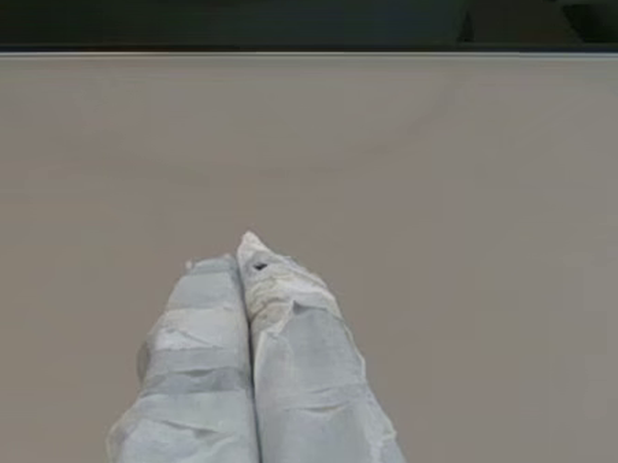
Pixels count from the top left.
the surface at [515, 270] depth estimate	31.3 centimetres
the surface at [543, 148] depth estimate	35.8 centimetres
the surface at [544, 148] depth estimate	35.8 centimetres
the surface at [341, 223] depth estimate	32.1 centimetres
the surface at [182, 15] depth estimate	39.8 centimetres
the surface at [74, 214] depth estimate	31.4 centimetres
